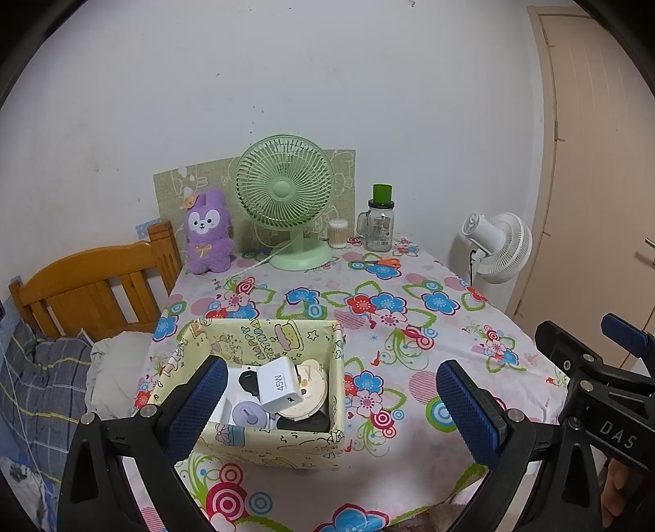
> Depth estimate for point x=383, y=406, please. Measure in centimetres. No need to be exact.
30
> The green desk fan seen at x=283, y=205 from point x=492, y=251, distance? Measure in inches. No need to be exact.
30
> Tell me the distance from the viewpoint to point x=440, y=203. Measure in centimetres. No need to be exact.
84
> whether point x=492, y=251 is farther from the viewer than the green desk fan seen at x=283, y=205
Yes.
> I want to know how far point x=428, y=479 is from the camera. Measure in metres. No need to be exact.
0.20
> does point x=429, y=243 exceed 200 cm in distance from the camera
No.
